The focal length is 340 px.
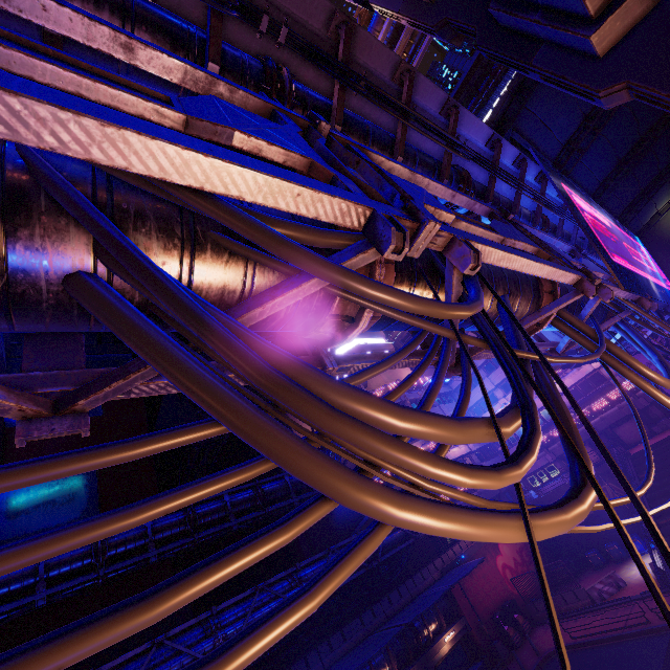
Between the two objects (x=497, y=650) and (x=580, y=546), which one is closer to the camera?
(x=497, y=650)

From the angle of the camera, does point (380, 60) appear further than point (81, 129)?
Yes

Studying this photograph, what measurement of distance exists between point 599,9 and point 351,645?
2690 centimetres

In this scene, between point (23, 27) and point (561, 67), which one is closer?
point (23, 27)

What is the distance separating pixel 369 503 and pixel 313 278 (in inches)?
59.7

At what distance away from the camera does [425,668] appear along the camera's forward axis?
20.5 meters

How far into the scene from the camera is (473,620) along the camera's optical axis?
78.4 ft

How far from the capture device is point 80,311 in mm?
2189

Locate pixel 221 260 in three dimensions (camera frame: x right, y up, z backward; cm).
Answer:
(-86, 57, -253)

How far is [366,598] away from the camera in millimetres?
22797

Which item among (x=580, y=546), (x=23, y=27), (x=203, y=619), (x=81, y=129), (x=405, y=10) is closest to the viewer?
(x=81, y=129)

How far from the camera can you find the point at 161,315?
238 centimetres

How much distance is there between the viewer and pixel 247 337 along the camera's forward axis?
2000 millimetres

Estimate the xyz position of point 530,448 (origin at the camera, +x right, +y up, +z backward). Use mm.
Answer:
(1228, -715, -2107)

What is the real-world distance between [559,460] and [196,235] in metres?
43.8

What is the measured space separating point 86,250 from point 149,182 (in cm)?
56

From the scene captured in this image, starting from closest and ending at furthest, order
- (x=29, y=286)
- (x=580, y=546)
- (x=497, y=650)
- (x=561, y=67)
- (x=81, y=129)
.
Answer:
(x=81, y=129), (x=29, y=286), (x=561, y=67), (x=497, y=650), (x=580, y=546)

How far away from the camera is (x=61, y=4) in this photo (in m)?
2.53

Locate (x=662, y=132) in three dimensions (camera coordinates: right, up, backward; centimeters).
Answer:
(1237, 766, -1267)

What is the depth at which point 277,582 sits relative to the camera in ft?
68.9

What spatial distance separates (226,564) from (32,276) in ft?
6.28

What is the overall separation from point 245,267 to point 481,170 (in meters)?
8.85

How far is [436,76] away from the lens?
248 feet
